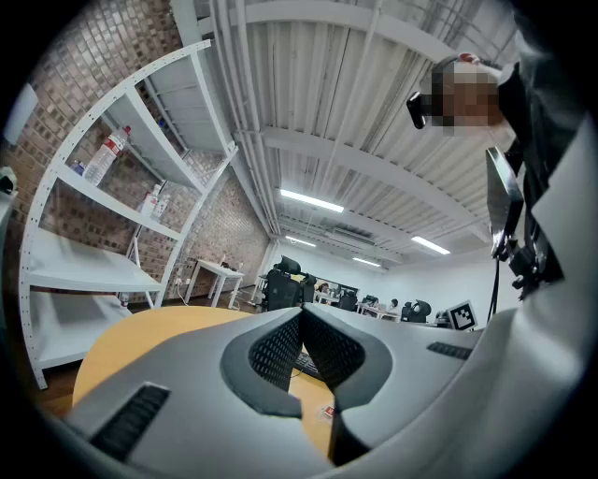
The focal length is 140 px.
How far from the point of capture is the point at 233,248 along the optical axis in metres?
2.952

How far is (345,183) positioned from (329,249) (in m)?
2.444

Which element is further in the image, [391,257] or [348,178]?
[391,257]

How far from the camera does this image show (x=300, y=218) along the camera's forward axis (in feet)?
14.362

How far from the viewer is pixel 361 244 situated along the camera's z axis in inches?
159.58

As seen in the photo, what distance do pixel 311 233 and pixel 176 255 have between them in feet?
12.627

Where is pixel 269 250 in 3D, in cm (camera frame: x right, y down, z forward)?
(-105.3, 33.6, 473.8)

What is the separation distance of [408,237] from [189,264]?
4782 mm

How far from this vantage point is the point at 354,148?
1.701m

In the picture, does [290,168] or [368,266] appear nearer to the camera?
[290,168]

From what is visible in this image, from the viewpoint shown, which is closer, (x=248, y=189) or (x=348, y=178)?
(x=348, y=178)

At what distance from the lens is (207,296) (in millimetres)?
2333

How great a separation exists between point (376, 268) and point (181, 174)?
5.399 meters

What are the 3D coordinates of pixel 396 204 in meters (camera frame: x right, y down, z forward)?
(1.959, -0.735, 2.500)

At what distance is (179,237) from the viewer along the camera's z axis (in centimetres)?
85.8

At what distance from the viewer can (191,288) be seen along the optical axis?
179.9 centimetres

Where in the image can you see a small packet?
(329,412)

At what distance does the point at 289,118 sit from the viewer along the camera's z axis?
153.5 centimetres
